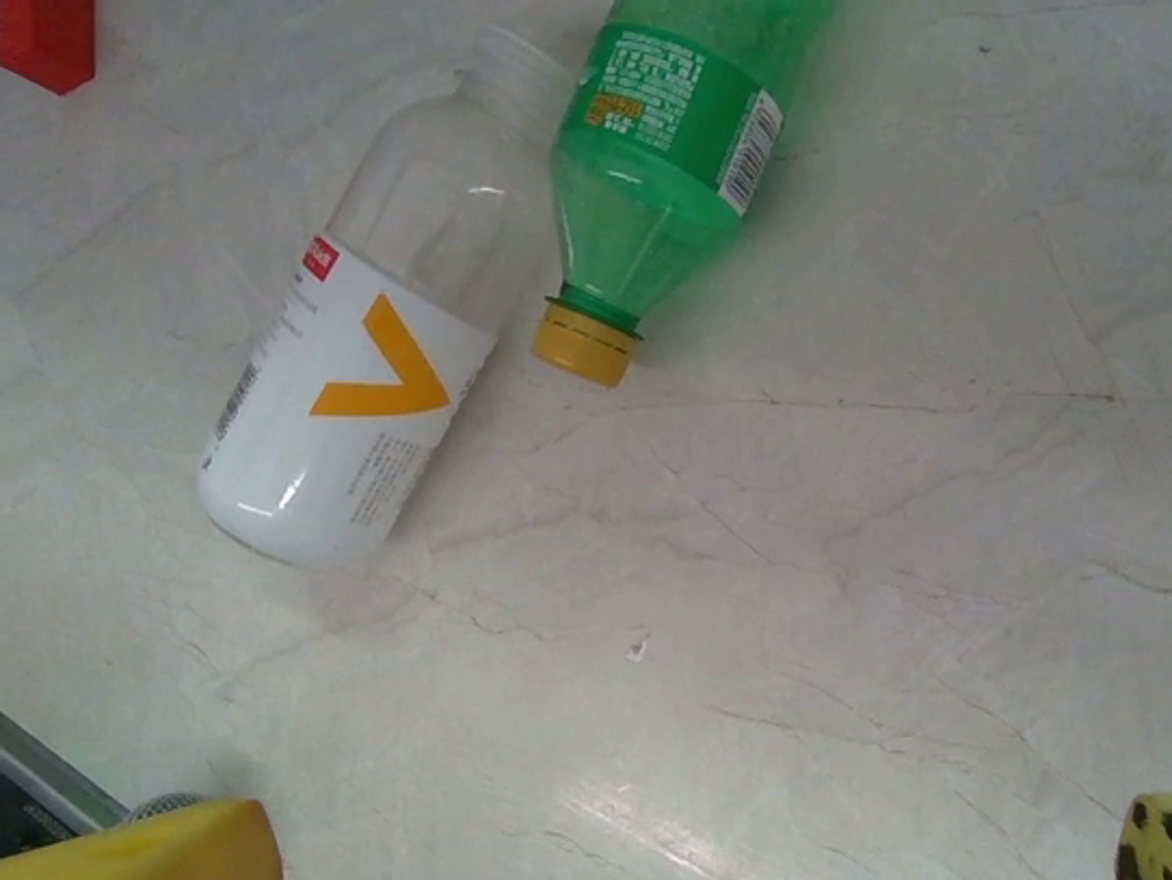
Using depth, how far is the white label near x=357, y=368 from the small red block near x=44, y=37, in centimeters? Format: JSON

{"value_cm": 33.4}

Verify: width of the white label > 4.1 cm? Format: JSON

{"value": true}

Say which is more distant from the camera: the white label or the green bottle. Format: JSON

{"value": "white label"}

